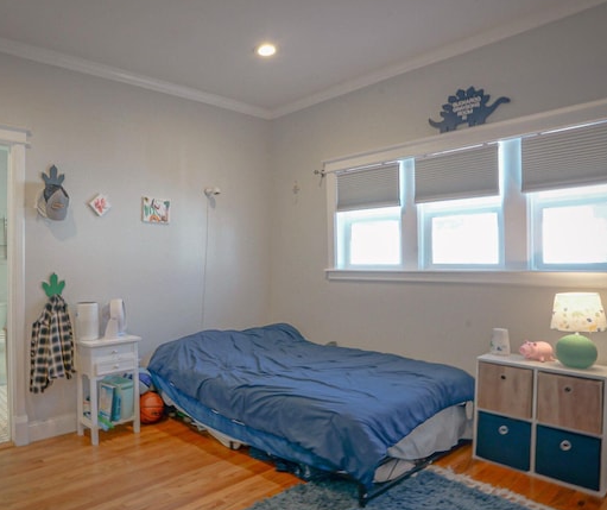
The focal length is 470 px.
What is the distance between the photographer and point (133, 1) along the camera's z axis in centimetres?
269

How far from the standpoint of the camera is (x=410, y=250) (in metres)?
3.54

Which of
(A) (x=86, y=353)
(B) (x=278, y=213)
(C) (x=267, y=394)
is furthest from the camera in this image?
(B) (x=278, y=213)

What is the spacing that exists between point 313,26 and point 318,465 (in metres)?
2.54

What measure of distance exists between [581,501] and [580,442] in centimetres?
27

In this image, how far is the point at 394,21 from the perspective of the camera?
9.52ft

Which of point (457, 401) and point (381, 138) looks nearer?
point (457, 401)

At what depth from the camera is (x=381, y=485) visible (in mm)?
2368

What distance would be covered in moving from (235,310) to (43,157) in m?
1.97

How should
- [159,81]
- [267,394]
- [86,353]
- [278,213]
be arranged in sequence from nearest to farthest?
[267,394] < [86,353] < [159,81] < [278,213]

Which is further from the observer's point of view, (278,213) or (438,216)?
(278,213)

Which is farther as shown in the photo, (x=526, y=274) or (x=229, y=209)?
(x=229, y=209)

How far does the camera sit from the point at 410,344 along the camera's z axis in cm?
348

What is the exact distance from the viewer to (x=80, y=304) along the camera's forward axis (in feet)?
10.8

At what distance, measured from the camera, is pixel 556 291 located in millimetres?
2768

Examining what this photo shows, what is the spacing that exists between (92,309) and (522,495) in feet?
9.39

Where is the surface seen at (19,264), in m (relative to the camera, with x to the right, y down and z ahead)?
(-1.88, 0.07, 3.17)

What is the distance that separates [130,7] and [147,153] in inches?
48.7

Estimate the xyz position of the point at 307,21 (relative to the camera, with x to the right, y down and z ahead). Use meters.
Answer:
(0.02, -1.40, 2.90)

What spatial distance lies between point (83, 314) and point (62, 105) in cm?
148

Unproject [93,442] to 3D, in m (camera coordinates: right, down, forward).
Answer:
(-1.38, 1.24, 3.10)

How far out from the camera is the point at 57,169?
11.0ft

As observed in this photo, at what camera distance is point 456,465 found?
268cm
